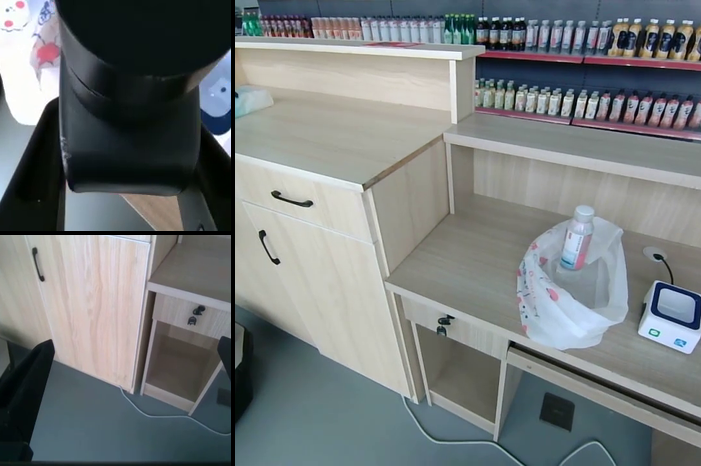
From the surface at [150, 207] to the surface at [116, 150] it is 0.278 meters.
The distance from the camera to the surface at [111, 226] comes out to 1.085 meters.
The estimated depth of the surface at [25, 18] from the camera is 0.423 meters.
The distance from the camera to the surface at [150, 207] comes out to 0.343 meters.
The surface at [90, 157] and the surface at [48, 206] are 0.017 meters apart.
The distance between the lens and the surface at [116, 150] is 0.084 meters.
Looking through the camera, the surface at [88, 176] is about 0.087 meters away.
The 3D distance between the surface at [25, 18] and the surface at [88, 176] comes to 0.387 meters.
